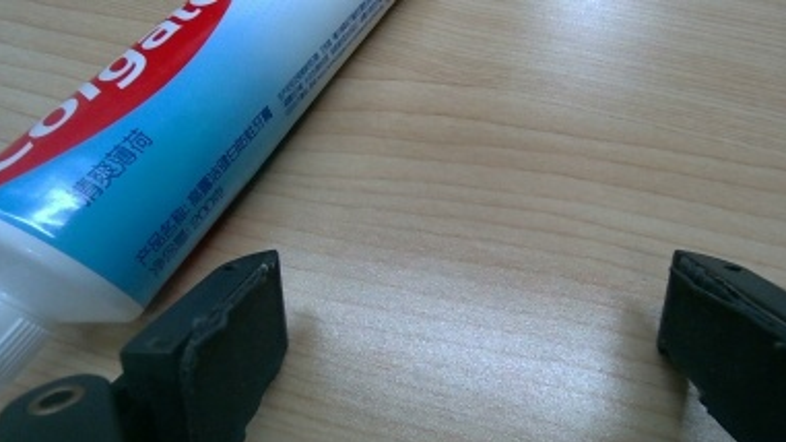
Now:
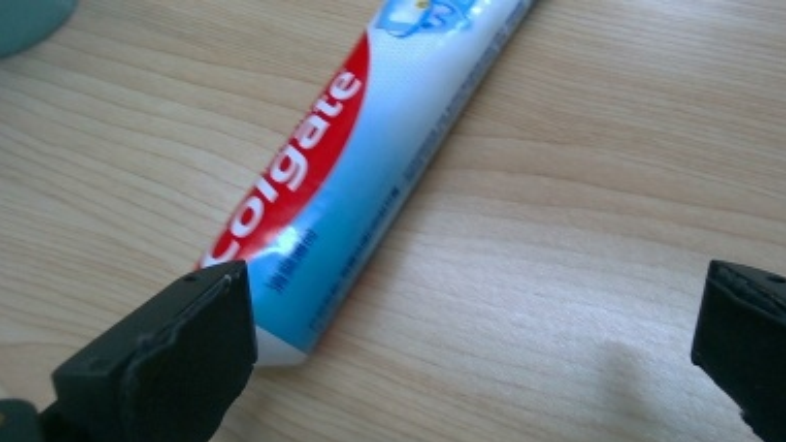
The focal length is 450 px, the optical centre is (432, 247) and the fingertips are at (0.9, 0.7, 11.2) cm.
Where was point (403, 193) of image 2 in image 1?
[278, 123]
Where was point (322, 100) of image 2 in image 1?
[180, 8]
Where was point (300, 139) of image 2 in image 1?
[143, 42]
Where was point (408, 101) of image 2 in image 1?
[284, 13]
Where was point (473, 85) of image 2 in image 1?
[365, 23]
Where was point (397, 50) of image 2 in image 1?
out of view
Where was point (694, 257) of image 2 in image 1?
[608, 189]
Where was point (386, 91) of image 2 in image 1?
[258, 2]
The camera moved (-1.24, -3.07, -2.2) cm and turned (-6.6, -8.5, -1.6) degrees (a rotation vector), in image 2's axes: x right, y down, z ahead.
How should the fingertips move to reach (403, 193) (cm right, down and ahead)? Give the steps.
Same point in image 1: (278, 123)
Lens distortion: small
Corrected for the turn = (278, 123) rotated by (6.6, 8.5, 1.6) degrees = (349, 68)
Shift in y = 68 - 193 = -125 px
Pixels from centre = 68 - 247 = -179 px
Depth = (focal length × move down - pixels from centre × move ahead) / shift = (450 × (-3.07) - (-179) × (-2.2)) / (-125) = (-1381.5 - 393.8) / (-125) = -1775.3 / (-125) = 14.2 cm
Right of the camera = (x - centre x) × depth / focal length = (403 - 432) × 14.2 / 450 = -0.9 cm
Down from the camera = (y - centre y) × depth / focal length = (193 - 247) × 14.2 / 450 = -1.7 cm
From the fingertips = (right, down, depth) - fingertips = (-0.9, -1.7, 14.2) - (0.9, 0.7, 11.2) = (-1.8, -2.4, 3.0) cm
Between the fingers? no
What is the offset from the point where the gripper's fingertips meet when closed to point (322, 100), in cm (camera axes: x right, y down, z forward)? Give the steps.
Same point in image 1: (180, 8)
Lens distortion: small
Corrected for the turn = (180, 8) rotated by (6.6, 8.5, 1.6) degrees = (255, -49)
Shift in y = -49 - 100 = -149 px
Pixels from centre = -49 - 247 = -296 px
Depth = (focal length × move down - pixels from centre × move ahead) / shift = (450 × (-3.07) - (-296) × (-2.2)) / (-149) = (-1381.5 - 651.2) / (-149) = -2032.7 / (-149) = 13.6 cm
Right of the camera = (x - centre x) × depth / focal length = (322 - 432) × 13.6 / 450 = -3.3 cm
Down from the camera = (y - centre y) × depth / focal length = (100 - 247) × 13.6 / 450 = -4.4 cm
From the fingertips = (right, down, depth) - fingertips = (-3.3, -4.4, 13.6) - (0.9, 0.7, 11.2) = (-4.2, -5.1, 2.4) cm
Between the fingers? no
